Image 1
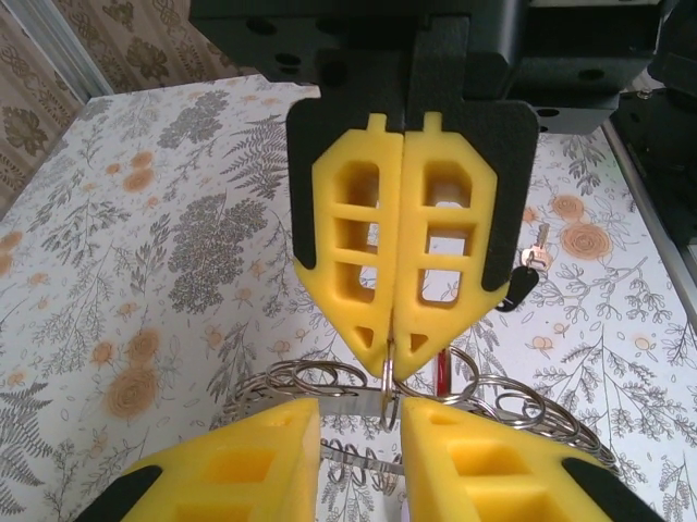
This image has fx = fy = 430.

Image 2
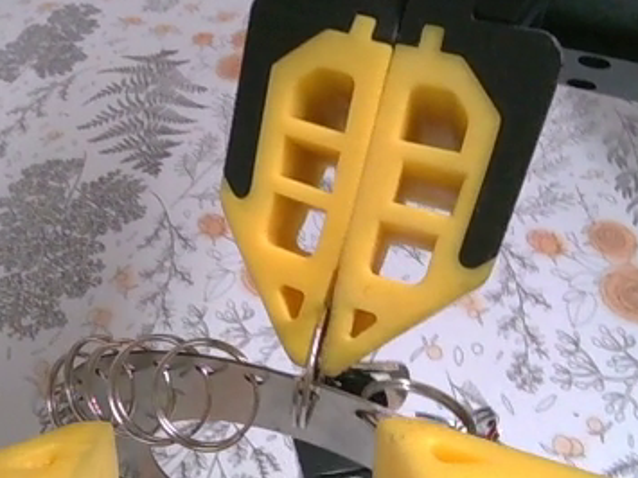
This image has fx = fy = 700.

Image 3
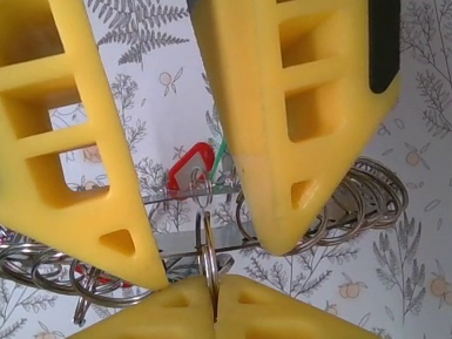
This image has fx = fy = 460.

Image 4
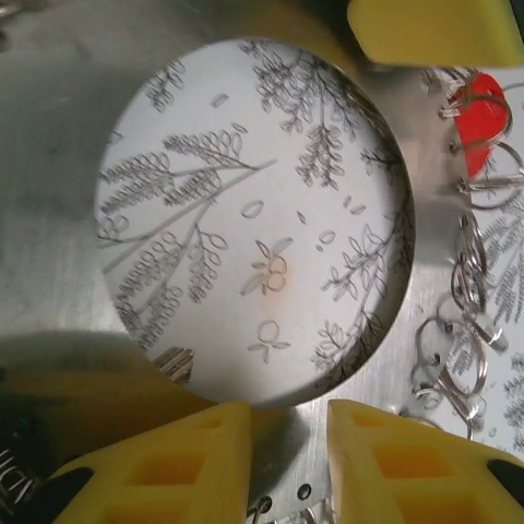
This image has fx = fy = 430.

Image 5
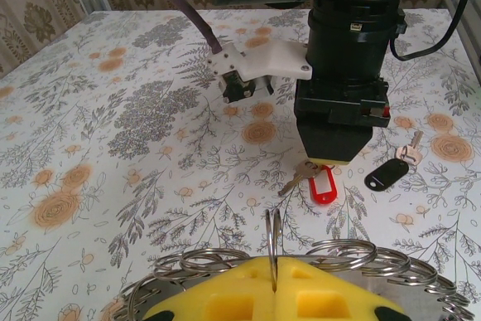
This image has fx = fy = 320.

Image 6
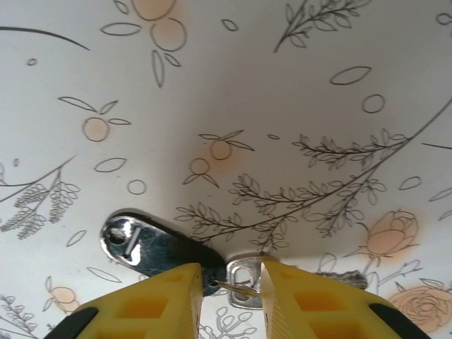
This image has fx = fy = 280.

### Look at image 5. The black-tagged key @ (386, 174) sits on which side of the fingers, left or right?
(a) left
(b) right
b

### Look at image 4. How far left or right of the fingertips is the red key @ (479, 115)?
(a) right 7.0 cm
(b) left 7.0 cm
a

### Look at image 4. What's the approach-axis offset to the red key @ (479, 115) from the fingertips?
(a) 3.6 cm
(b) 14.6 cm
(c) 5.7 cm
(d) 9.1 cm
d

